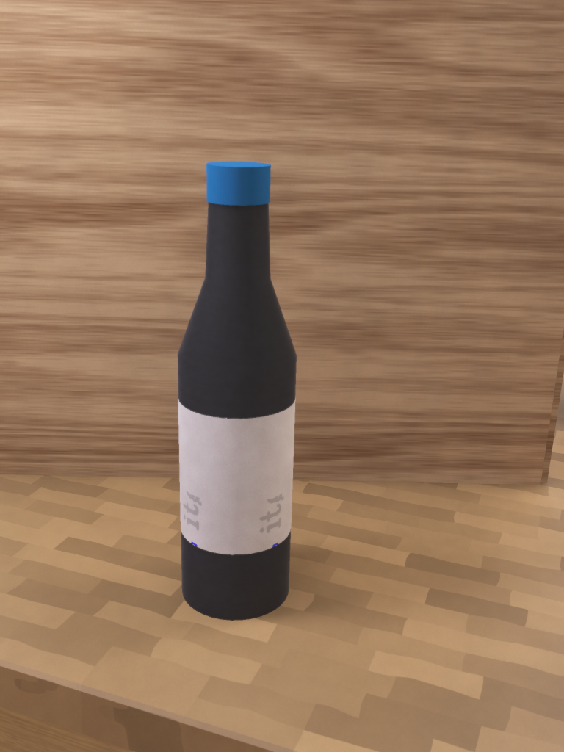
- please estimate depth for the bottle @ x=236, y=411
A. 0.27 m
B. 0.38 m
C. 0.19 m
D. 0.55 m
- B. 0.38 m
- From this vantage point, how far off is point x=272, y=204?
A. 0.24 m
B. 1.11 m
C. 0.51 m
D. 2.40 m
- C. 0.51 m
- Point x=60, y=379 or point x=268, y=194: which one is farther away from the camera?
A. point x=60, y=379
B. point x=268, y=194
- A. point x=60, y=379
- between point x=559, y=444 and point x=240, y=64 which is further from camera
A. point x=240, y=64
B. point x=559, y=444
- B. point x=559, y=444
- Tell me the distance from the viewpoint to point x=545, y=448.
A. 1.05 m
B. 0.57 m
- B. 0.57 m
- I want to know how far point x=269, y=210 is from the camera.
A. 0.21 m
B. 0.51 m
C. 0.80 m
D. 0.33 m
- B. 0.51 m
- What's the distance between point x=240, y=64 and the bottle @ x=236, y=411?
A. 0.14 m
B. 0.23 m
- B. 0.23 m
